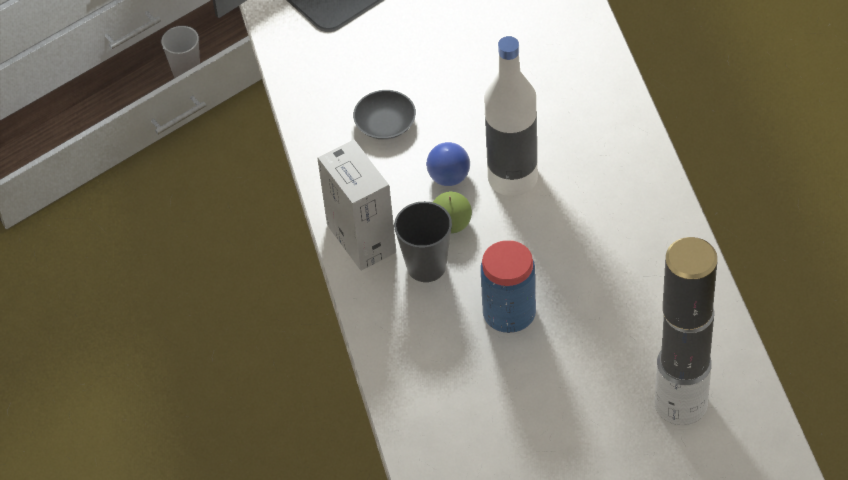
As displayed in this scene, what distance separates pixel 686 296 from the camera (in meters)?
2.829

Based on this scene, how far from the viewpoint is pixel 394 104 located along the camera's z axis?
344.0 cm

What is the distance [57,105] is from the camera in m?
4.310

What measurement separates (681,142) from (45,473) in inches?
52.98

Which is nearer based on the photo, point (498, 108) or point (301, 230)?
point (498, 108)

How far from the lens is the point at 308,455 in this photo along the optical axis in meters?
3.853

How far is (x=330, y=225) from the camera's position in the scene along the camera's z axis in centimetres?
329.9

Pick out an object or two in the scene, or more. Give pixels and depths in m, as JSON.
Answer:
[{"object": "can", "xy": [689, 283], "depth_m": 2.806}, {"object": "cup", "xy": [424, 239], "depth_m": 3.259}]

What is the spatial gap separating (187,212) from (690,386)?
1461mm

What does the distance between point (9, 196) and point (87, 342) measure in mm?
324

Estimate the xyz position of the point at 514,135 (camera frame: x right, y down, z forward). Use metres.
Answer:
(0.132, -0.152, 3.218)

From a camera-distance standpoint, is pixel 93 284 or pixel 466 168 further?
pixel 93 284

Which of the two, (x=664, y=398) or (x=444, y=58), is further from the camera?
(x=444, y=58)

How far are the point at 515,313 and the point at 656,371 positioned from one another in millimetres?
231

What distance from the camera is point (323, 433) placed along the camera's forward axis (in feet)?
12.722

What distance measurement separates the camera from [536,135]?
10.705 feet

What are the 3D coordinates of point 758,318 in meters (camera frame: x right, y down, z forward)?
(0.600, 0.141, 3.975)

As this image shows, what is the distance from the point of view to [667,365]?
2.981m
